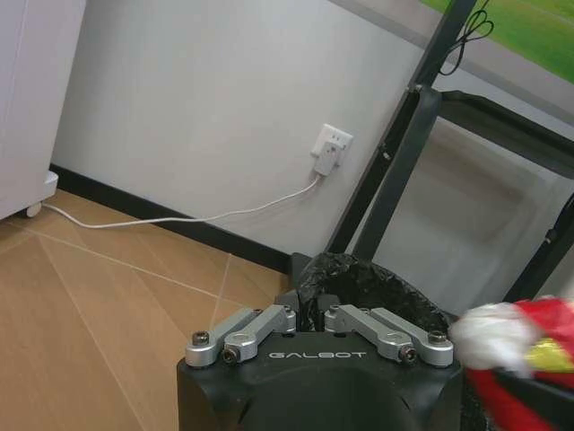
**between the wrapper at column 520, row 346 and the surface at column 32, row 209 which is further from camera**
The surface at column 32, row 209.

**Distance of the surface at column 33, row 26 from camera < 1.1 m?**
Yes.

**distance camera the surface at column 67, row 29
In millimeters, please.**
About 608 mm.

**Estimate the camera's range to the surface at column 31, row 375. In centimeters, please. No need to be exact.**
About 46 cm.

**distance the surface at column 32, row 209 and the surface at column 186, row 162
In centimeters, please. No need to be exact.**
About 36 cm.

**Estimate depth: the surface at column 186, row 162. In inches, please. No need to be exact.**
About 37 in.

